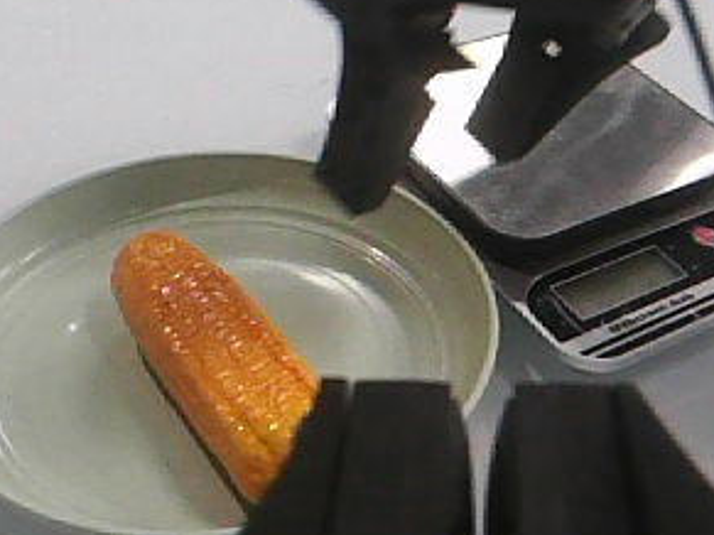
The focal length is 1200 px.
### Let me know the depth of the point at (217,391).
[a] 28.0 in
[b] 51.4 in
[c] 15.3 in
[c]

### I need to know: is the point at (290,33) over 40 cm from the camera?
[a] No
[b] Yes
[b]

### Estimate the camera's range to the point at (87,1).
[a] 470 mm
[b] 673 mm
[b]

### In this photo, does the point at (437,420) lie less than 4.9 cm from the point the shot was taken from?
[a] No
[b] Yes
[a]

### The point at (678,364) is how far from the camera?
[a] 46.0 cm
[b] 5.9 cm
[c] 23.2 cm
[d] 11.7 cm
[a]

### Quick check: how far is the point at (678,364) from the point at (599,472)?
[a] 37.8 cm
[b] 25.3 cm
[a]

